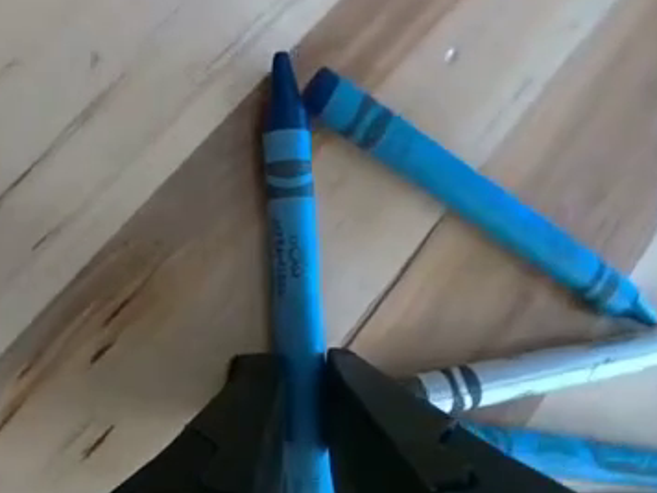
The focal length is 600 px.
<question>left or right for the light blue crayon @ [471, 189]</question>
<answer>Right</answer>
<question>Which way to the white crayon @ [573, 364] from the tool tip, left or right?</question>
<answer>Right</answer>
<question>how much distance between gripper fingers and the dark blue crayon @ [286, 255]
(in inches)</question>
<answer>1.2 in</answer>
